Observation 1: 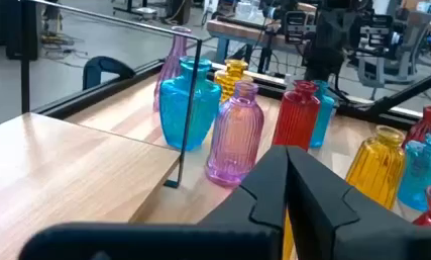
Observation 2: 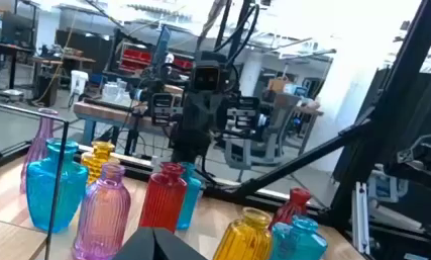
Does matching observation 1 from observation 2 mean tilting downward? yes
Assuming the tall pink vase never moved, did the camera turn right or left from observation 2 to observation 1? left
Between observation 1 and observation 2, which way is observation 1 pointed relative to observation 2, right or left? left
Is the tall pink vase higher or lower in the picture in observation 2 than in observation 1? lower
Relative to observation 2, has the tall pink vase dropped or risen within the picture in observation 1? risen
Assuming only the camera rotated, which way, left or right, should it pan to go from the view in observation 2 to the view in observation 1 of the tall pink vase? left
